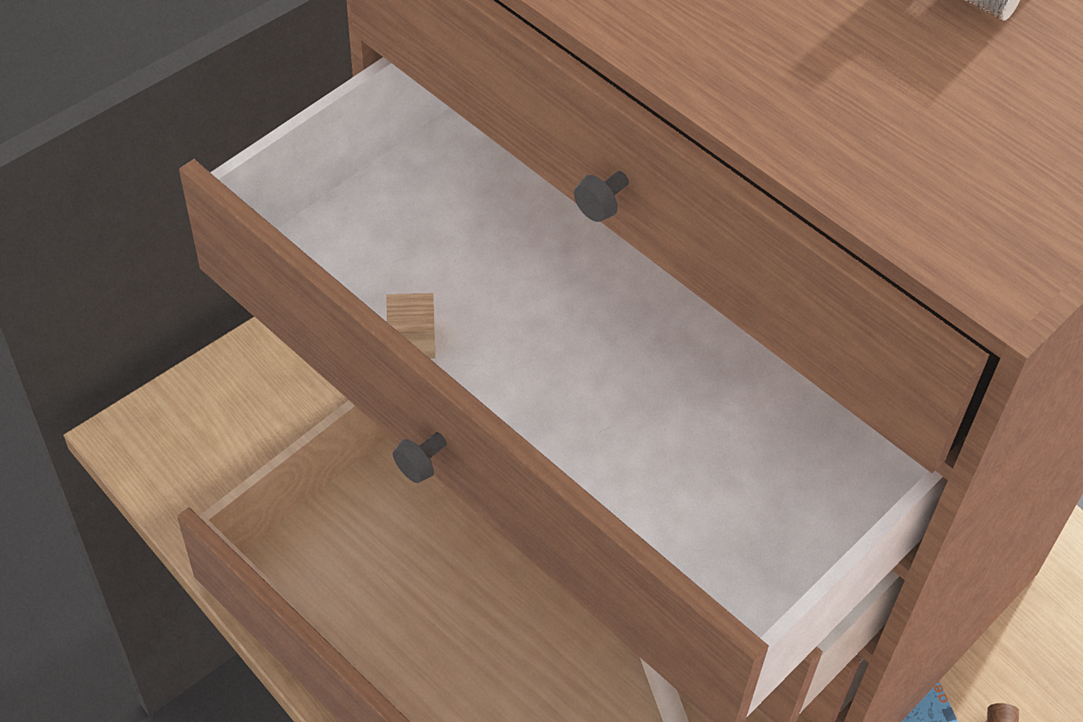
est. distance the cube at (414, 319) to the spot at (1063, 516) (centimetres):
57
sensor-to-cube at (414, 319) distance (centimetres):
109
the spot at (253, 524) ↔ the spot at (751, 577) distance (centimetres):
52
